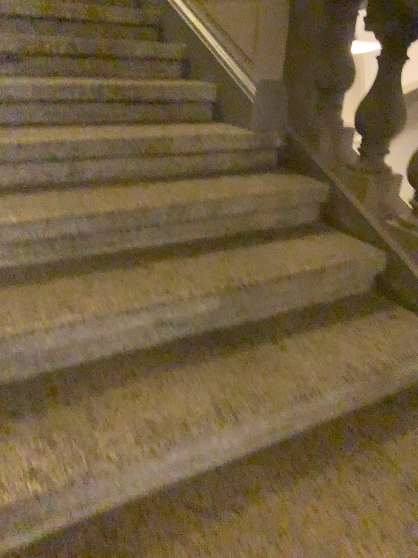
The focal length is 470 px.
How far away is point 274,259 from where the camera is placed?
58.0 inches

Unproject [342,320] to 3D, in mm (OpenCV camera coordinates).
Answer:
(418, 149, 1457)

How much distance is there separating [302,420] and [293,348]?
19 centimetres

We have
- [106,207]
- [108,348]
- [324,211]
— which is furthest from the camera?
[324,211]

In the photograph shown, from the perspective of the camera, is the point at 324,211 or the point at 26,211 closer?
the point at 26,211

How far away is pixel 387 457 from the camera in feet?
3.79

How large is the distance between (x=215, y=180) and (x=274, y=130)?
500 mm

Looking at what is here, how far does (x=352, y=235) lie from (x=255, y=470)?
3.21 ft

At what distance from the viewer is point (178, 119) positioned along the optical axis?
193 centimetres

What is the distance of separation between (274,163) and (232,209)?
0.46 metres

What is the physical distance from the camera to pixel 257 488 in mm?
1075

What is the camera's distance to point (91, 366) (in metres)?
1.13

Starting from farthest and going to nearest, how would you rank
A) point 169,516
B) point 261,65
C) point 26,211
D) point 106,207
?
point 261,65
point 106,207
point 26,211
point 169,516

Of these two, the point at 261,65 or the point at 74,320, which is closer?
the point at 74,320

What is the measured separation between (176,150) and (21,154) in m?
0.57

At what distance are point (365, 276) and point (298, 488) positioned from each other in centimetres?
80

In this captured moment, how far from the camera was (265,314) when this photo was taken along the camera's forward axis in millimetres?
1465

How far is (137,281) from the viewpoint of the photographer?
1.29 metres

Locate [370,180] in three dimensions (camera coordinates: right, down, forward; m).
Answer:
(0.60, -0.34, 1.73)

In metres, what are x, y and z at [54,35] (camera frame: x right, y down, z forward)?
(-0.67, -1.04, 2.03)

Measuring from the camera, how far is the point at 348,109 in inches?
67.2

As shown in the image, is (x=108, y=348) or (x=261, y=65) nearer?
(x=108, y=348)

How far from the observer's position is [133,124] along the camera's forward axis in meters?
1.81
